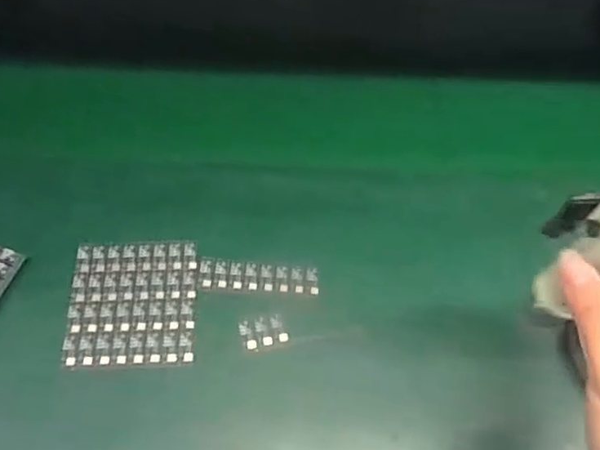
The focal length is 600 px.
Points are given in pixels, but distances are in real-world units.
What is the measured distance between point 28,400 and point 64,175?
0.192m

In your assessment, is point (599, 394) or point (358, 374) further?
point (358, 374)

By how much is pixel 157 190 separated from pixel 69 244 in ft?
0.297

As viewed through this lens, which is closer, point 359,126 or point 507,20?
point 359,126

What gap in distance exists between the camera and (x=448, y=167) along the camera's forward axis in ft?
1.730

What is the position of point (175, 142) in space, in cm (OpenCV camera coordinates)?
(-11.9, -7.8, 56.7)

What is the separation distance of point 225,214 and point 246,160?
2.59 inches

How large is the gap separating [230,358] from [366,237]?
6.20 inches

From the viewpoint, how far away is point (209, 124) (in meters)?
0.590

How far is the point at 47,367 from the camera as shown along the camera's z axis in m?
0.430

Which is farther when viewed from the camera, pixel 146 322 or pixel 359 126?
pixel 359 126

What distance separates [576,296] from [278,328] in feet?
0.715

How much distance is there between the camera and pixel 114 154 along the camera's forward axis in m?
0.540

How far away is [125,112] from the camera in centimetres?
57.8

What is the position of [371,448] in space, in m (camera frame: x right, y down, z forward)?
(0.052, 0.161, 0.430)

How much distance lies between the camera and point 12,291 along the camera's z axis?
455mm

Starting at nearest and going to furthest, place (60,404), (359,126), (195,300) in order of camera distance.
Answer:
(60,404)
(195,300)
(359,126)

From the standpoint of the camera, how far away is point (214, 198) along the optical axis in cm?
53.6

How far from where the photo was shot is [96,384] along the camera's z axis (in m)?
0.425

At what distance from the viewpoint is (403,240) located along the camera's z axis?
0.506 m

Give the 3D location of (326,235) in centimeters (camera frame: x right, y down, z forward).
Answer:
(2.3, 0.9, 51.6)

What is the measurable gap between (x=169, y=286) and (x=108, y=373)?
7.8cm

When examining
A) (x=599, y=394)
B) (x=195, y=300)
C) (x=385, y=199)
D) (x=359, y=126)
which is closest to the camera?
(x=599, y=394)
